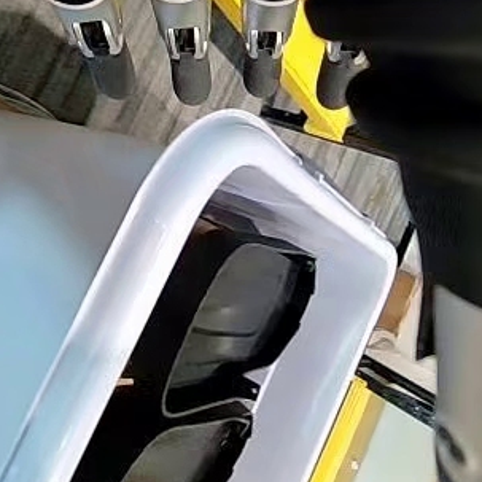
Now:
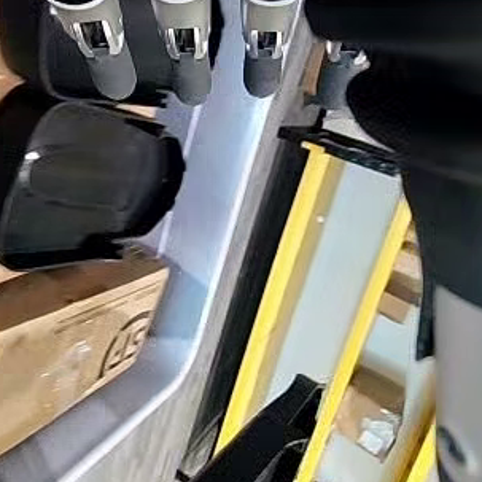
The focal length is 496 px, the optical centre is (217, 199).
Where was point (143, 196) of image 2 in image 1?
[199, 467]
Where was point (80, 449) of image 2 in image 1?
out of view
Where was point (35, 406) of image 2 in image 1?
out of view
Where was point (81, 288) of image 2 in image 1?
out of view
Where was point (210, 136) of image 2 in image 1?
[278, 407]
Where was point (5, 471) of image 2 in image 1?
out of view
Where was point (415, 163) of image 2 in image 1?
on the gripper
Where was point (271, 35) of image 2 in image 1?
on the gripper
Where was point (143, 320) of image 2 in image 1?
out of view
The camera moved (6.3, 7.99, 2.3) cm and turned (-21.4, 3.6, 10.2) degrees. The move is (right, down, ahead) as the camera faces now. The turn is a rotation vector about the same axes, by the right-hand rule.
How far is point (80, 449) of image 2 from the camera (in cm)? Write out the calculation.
In image 1: out of view, so can't triangulate
Estimated depth ~ 51.3 cm
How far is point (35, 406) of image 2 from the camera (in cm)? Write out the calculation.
In image 1: out of view, so can't triangulate
Estimated depth ~ 47.2 cm
